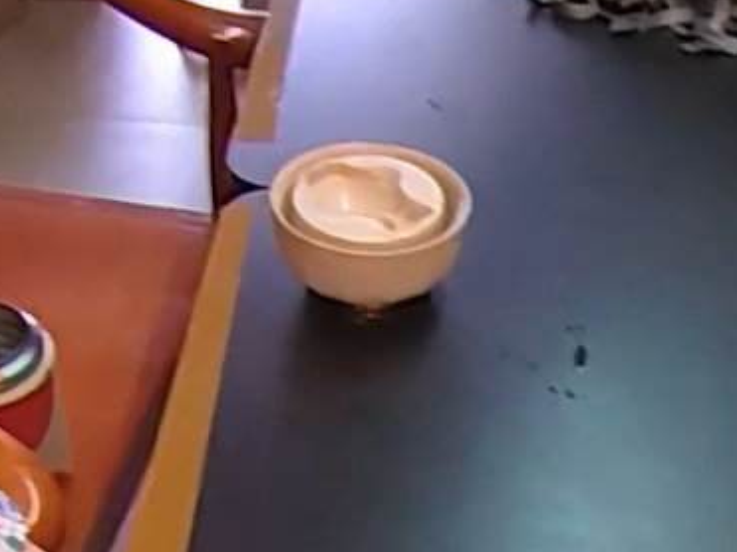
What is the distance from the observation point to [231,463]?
19.44 inches

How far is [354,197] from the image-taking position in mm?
581

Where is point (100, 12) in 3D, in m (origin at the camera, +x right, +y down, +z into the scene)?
(-0.468, -0.459, 2.166)

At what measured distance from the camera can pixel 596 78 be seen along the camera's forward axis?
0.857 metres

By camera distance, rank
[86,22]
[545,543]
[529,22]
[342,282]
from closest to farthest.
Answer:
[545,543], [342,282], [529,22], [86,22]

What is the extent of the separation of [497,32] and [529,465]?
1.497 ft

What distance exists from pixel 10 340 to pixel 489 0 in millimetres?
421

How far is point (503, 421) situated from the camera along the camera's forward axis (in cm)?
51.5

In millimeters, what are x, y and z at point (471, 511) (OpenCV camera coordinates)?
(41, 94, 473)

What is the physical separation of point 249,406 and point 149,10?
56.8 centimetres

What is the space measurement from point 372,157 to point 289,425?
151 millimetres

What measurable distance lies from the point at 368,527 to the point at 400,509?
1.6cm

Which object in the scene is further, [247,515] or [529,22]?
[529,22]

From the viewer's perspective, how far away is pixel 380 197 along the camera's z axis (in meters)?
0.580

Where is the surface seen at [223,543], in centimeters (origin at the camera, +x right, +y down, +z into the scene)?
(-5.6, 10.2, 45.7)

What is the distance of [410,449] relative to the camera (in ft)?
1.649

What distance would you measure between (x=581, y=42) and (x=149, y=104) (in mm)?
1465

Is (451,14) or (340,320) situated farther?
(451,14)

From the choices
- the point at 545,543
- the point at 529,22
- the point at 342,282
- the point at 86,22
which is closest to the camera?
the point at 545,543

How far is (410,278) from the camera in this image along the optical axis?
54.6 cm

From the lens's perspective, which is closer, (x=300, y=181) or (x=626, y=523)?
(x=626, y=523)

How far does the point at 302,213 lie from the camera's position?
22.33 inches

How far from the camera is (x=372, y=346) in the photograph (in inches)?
22.14
